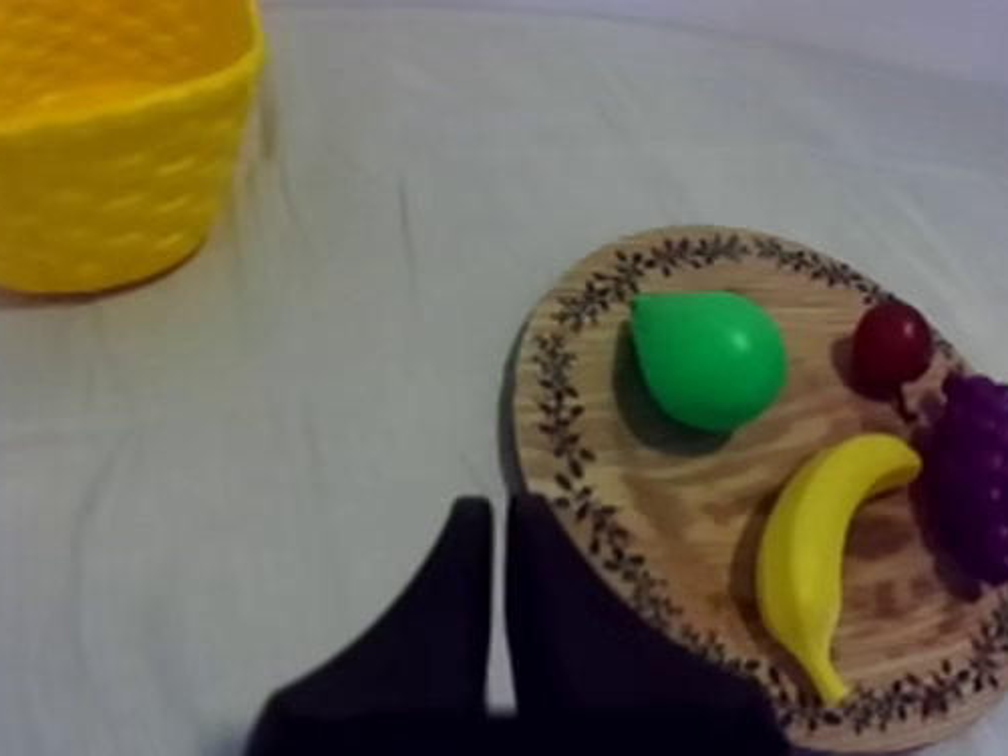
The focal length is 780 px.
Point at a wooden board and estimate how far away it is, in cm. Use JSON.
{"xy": [616, 527], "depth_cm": 32.7}
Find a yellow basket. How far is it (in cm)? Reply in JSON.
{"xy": [73, 179], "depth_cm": 29.1}
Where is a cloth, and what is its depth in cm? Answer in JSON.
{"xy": [176, 503], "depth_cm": 30.8}
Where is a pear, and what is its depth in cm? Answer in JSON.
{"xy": [707, 358], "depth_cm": 33.9}
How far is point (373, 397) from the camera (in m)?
0.359
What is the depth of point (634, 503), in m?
0.337
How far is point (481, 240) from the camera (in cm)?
43.8
